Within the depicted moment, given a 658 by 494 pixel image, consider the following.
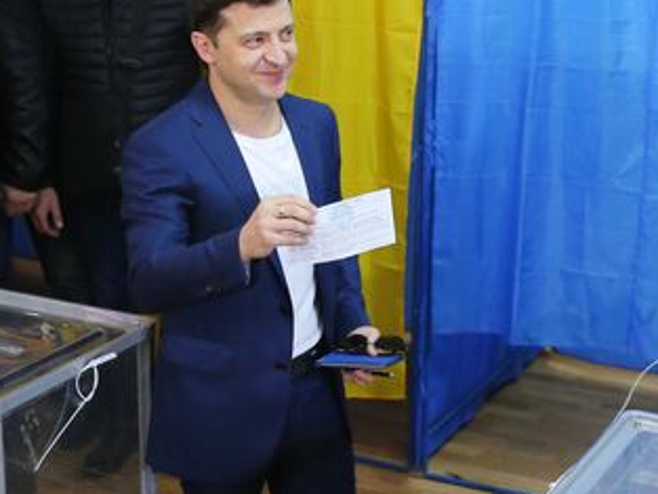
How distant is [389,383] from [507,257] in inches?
22.1

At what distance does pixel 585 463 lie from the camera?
200 cm

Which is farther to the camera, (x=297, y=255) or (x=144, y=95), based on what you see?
(x=144, y=95)

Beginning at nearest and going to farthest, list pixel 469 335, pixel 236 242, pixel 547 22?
pixel 236 242
pixel 547 22
pixel 469 335

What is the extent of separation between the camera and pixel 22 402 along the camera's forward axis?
7.42 ft

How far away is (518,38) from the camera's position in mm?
3569

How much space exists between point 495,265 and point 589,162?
41 cm

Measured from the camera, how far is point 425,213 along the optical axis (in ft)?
12.5

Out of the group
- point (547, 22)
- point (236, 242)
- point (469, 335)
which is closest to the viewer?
point (236, 242)

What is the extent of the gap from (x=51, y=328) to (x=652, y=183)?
1.57 m

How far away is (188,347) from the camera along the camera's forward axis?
2501 millimetres

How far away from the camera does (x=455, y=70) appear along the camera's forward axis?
12.0 feet

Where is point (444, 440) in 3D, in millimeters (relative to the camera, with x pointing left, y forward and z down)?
(-337, 4255, 565)

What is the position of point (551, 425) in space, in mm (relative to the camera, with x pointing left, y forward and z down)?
(-678, 4419, 544)

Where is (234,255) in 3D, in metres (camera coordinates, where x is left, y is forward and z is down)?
(0.15, 2.31, 0.01)

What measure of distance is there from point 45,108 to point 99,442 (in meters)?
1.43

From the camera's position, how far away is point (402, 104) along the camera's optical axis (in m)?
3.78

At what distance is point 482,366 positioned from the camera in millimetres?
4471

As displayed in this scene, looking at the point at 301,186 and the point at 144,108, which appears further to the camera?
the point at 144,108

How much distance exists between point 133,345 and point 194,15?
572mm

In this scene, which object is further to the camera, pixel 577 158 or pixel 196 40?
pixel 577 158

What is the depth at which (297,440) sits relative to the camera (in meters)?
2.59

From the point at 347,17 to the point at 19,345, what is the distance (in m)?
1.65
